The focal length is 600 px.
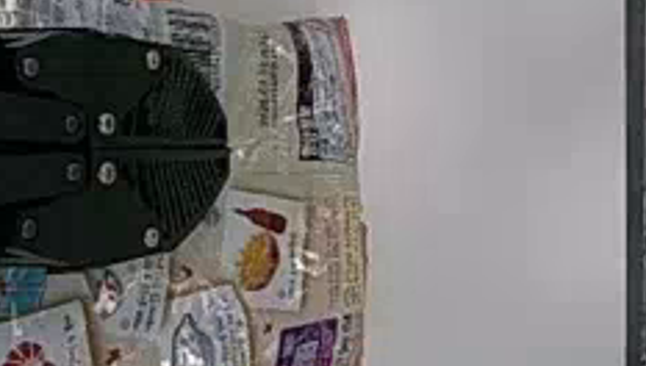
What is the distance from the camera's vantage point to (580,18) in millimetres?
484

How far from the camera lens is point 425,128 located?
1.135ft

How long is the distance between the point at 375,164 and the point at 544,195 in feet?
0.542

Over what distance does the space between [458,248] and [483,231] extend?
2.8 centimetres

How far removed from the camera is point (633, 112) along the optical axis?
2249 millimetres

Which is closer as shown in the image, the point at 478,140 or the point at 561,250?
the point at 478,140

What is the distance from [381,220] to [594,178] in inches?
9.64

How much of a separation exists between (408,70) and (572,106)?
0.620ft

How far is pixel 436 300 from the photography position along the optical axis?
336mm

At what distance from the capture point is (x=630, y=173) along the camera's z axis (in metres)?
2.175

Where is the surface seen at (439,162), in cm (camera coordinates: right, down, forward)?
(6.9, -1.2, 35.0)

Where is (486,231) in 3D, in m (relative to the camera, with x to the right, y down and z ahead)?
(0.103, 0.031, 0.371)

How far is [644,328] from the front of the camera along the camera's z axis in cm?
210.1

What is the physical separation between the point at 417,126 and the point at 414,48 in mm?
47

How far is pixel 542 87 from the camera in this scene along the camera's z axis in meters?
0.432

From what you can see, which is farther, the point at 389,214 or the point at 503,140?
the point at 503,140

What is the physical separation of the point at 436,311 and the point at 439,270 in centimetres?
2.3

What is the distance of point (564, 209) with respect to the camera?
431 millimetres

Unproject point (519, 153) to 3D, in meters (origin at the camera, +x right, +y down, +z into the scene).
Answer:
(0.137, -0.020, 0.404)

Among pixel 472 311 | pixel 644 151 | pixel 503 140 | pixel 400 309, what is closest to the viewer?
pixel 400 309

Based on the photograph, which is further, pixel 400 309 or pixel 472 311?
pixel 472 311

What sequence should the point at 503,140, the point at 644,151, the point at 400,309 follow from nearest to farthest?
the point at 400,309 < the point at 503,140 < the point at 644,151

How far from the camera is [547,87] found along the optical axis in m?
0.437
